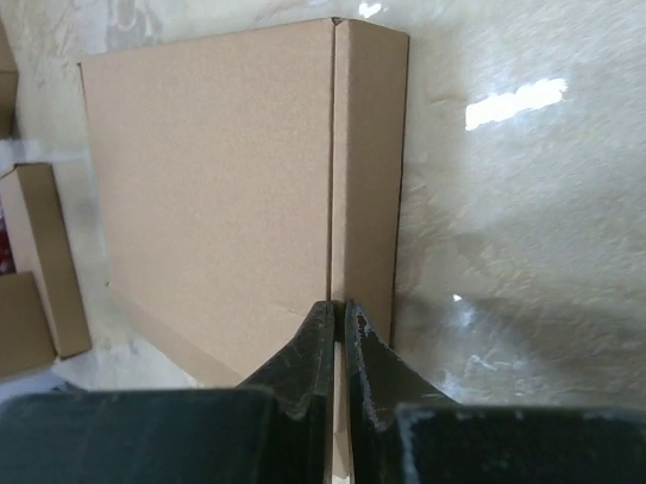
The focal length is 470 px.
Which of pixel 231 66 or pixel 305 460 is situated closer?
pixel 305 460

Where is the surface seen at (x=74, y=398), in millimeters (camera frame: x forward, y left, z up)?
(34, 18, -11)

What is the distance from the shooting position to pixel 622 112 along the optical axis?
0.349ft

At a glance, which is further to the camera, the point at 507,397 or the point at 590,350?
the point at 590,350

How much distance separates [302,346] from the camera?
101 millimetres

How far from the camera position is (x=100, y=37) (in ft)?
1.082

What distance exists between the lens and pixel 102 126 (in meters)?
0.272

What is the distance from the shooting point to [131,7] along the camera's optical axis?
0.286 meters

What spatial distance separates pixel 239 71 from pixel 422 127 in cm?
6.5

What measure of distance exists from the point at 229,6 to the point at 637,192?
0.183 meters

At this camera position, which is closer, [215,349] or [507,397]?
[507,397]

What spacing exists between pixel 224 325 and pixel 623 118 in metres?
0.164

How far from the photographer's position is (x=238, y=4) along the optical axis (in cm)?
20.8

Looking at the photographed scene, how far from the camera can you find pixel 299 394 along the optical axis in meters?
0.076

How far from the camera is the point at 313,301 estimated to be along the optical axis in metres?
0.155

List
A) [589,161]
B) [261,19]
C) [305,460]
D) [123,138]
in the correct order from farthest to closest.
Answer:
1. [123,138]
2. [261,19]
3. [589,161]
4. [305,460]

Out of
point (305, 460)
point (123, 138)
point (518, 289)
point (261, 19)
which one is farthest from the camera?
point (123, 138)

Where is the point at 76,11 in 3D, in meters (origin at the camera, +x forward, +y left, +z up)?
(0.353, 0.181, 0.169)

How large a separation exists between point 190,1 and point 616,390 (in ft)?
0.799

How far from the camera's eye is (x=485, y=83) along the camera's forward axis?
0.130 metres

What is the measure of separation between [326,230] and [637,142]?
0.084m

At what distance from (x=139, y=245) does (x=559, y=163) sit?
221mm

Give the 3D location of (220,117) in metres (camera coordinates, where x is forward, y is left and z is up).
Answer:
(0.175, 0.037, 0.046)
